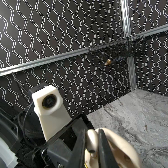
- Give the distance from the end effector fingertips to the cream earbud near [92, 143].
- 0.009m, roughly.
